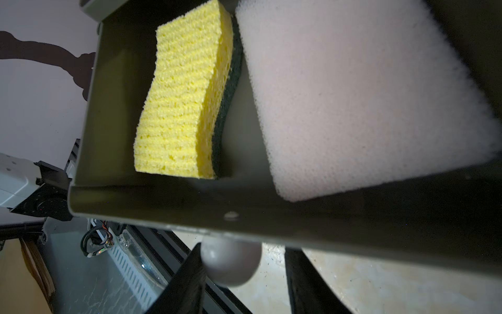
Which is true of the pale foam block seen at (366, 95) compared with the sponge: it is farther from the camera, or it is closer to the camera?
closer

which way from the gripper is the sponge in the image, left or right?
left

With the sponge as the goal, is the required motion of the pale foam block seen at (366, 95) to the left or to the right in the image?
left

